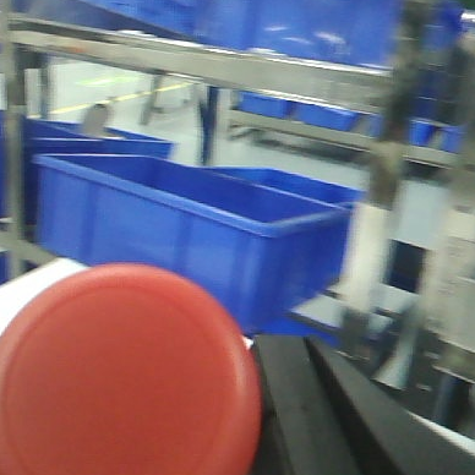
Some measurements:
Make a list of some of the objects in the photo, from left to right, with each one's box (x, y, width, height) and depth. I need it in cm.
blue plastic bin: [34, 155, 316, 177], 84.6 cm
blue plastic bin: [209, 168, 153, 117], 106.6 cm

